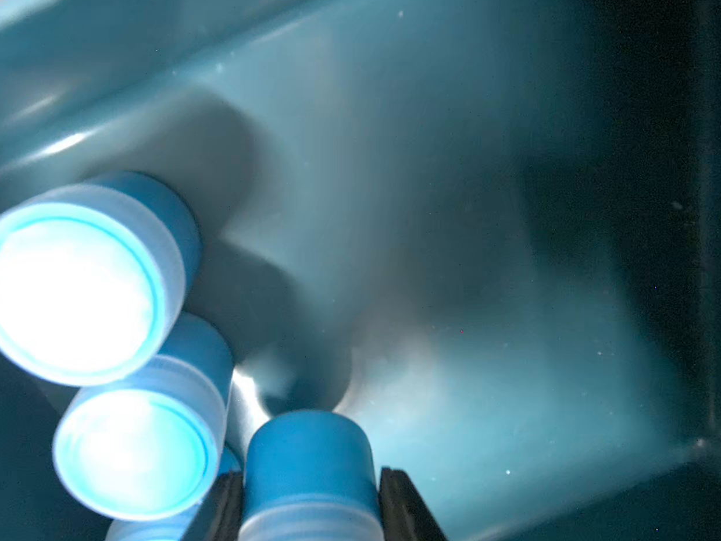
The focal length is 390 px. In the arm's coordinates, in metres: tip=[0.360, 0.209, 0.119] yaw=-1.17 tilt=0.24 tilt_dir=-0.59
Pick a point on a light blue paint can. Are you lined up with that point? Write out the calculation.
Light blue paint can: pixel (310, 511)
Where the gripper would land: (321, 499)
Gap right in the picture ≈ -0.005 m
Gap up in the picture ≈ 0.013 m (measured parallel to the ground, though from here the point appears below the landing spot)
Picture right, in the arm's axes = (cos(yaw), sin(yaw)) = (cos(-1.17), sin(-1.17)) = (0.390, -0.921)
Picture up, in the arm's axes = (-sin(yaw), cos(yaw)) = (0.921, 0.390)
Move = gap right × picture right + gap up × picture up = -0.005 × (0.390, -0.921) + 0.013 × (0.921, 0.390) = (0.010, 0.010) m
New position = tip + move = (0.360, 0.209) + (0.010, 0.010) = (0.370, 0.219) m
Length of the move = √(0.010² + 0.010²) = 0.014 m
Lined up (within 0.02 m)? 0.014 < 0.02, so yes
